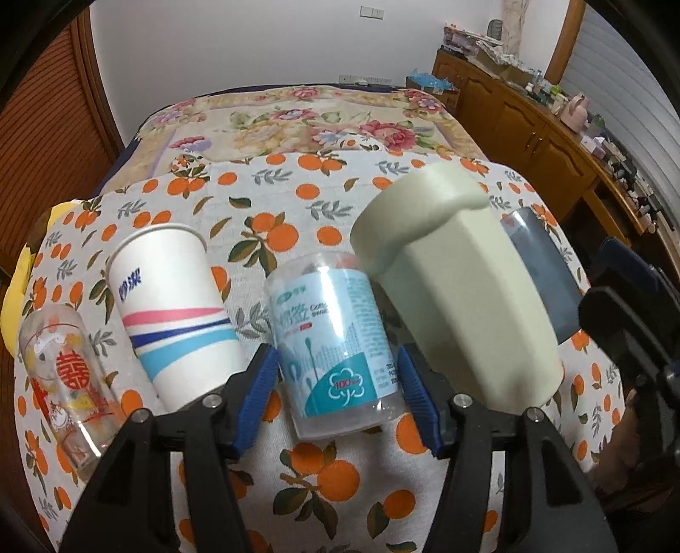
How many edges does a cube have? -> Twelve edges
How far off is the surface at 174,203 from whoever took this picture? -> Roughly 201 millimeters from the viewpoint.
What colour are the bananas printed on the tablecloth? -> They're oranges, not bananas.
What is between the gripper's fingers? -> A clear container with a light blue label is between the fingers.
From the camera, how far is the surface at 490,269? -> Somewhere near 104 millimeters.
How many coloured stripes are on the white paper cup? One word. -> Three
